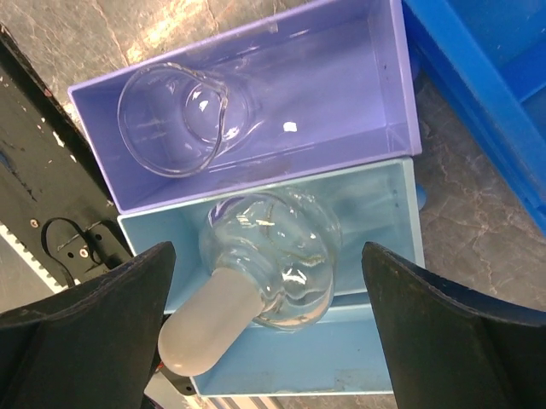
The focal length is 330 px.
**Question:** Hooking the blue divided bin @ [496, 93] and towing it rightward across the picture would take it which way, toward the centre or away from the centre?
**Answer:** away from the centre

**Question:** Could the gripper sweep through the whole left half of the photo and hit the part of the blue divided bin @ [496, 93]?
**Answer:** no

